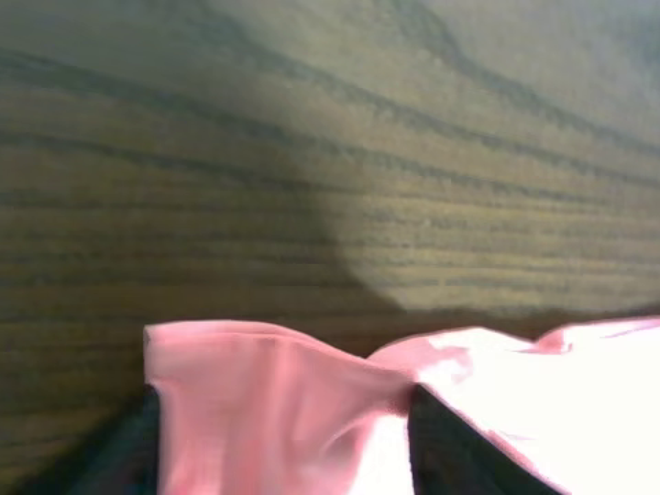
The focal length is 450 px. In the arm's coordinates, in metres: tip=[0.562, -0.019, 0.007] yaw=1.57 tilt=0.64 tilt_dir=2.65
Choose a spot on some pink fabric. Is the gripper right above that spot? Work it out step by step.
Pink fabric: pixel (587, 400)
Spot straight below the gripper: (256, 393)
Error right in the picture ≈ 0.115 m
Error up in the picture ≈ -0.010 m
Picture right, in the arm's axes = (cos(yaw), sin(yaw)) = (cos(1.57), sin(1.57)) = (0.001, 1.000)
Picture up, in the arm's axes = (-sin(yaw), cos(yaw)) = (-1.000, 0.001)
Move = error right · picture right + error up · picture up = 0.115 · (0.001, 1.000) + (-0.010) · (-1.000, 0.001) = (0.010, 0.115) m
New position = tip + move = (0.562, -0.019) + (0.010, 0.115) = (0.572, 0.096) m
Length of the move = √(0.010² + 0.115²) = 0.115 m
Lined up (within 0.02 m)? 0.115 ≥ 0.02, so no
